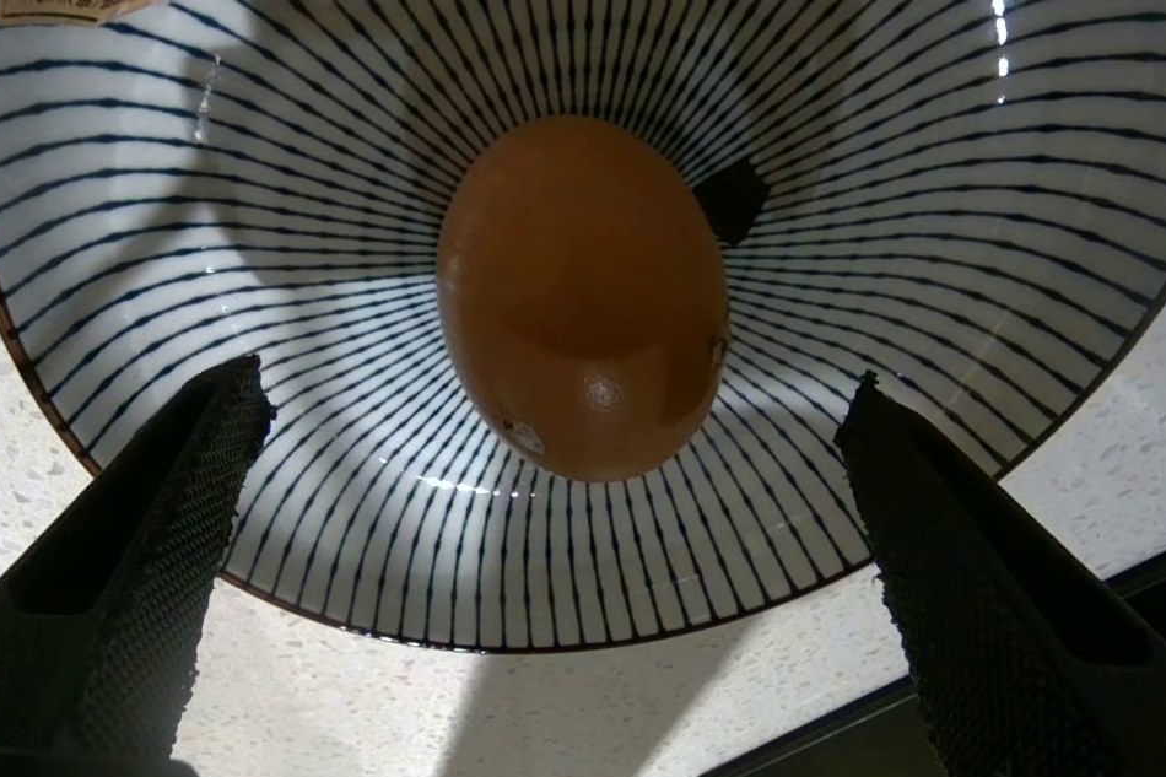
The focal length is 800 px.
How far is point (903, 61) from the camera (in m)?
0.12
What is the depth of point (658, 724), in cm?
28.1
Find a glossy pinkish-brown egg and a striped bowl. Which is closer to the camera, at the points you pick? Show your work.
Glossy pinkish-brown egg: at (582, 296), depth ≈ 10.3 cm
Striped bowl: at (182, 222), depth ≈ 12.6 cm
Comparison: 10.3 < 12.6
Closer: glossy pinkish-brown egg
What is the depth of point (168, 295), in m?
0.13
